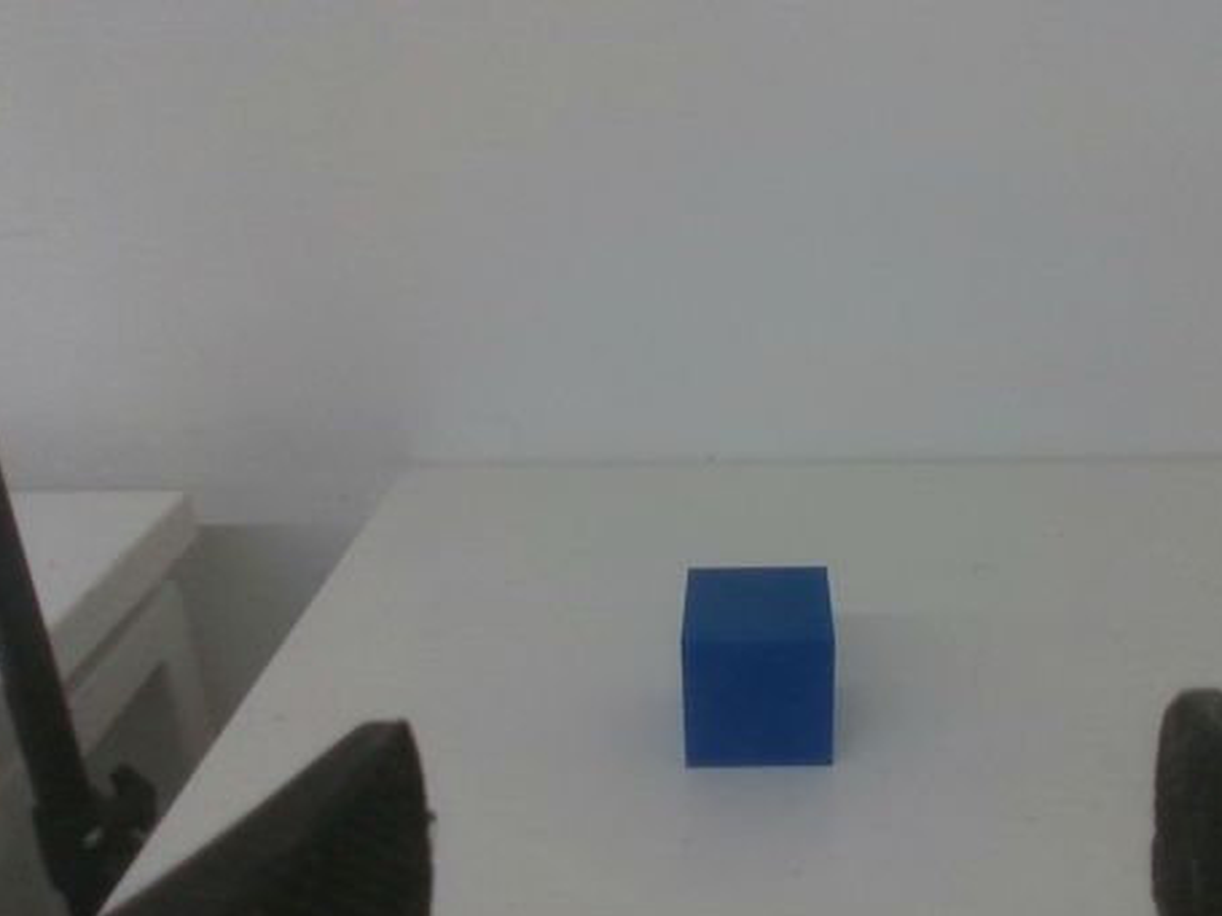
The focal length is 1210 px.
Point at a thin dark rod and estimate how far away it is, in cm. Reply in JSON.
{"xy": [38, 699], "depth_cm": 45.8}
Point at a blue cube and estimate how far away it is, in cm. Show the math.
Location: (758, 616)
Endpoints: (758, 568), (758, 764)
Size in pixels = 764 - 568 = 196 px
Physical size ~ 6.9 cm
Depth = focal length * physical size / size in pixels = 1210 * 6.9 / 196 = 42.6 cm
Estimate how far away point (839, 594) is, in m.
0.53
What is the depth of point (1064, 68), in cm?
56.8
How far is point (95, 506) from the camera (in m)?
0.62
